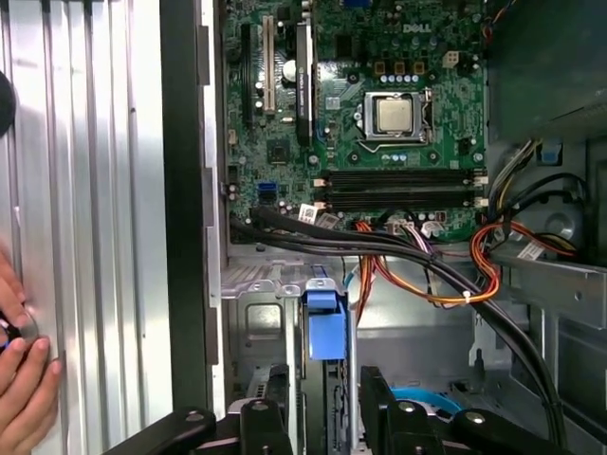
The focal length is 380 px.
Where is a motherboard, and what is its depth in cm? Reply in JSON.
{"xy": [357, 95], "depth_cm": 35.1}
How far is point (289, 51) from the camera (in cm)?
34.3
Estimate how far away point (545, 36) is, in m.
0.277
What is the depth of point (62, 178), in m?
0.369
